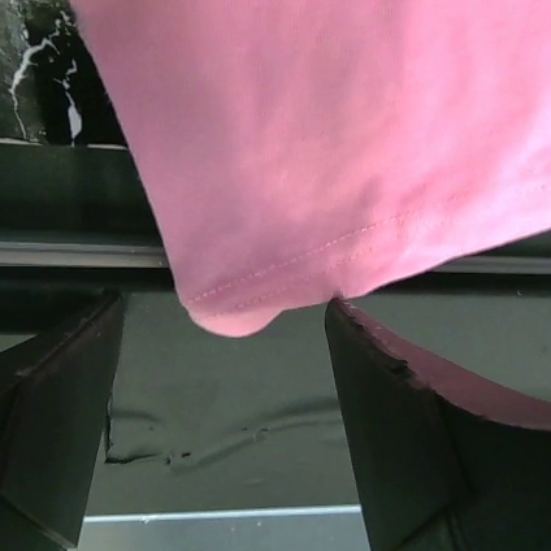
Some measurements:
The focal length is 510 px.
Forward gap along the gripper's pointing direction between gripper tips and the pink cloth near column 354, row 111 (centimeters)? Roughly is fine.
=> 2
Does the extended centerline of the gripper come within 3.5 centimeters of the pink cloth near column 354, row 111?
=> No
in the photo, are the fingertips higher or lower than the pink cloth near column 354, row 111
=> Lower
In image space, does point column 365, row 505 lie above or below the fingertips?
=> Below
